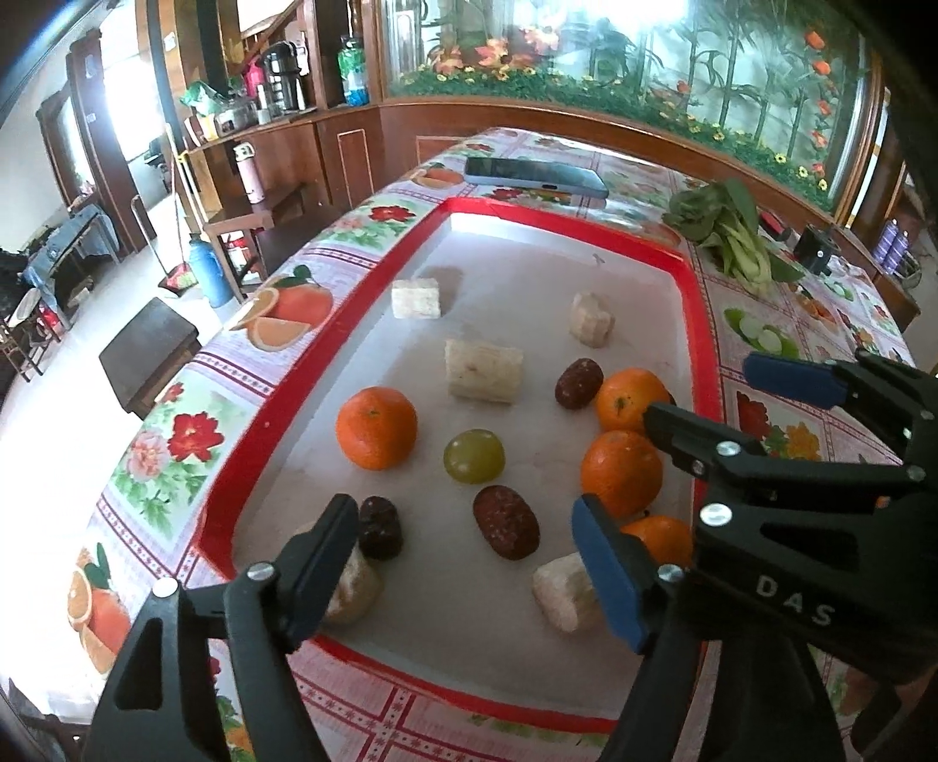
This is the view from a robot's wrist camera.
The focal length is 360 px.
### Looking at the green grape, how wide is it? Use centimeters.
Around 2.5 cm across.

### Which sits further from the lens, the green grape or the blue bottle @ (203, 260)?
The blue bottle is deeper.

